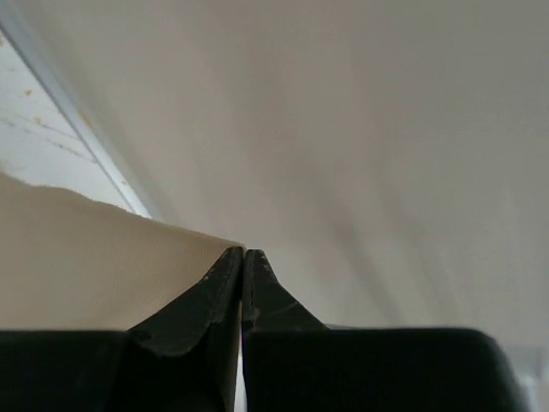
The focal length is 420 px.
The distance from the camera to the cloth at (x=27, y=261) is 11.4 inches.
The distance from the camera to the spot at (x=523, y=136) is 15.7 inches.
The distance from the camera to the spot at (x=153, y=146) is 22.5 inches.
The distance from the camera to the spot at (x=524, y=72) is 14.3 inches.
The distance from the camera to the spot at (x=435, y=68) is 15.2 inches.
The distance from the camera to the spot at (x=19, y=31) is 20.1 inches.
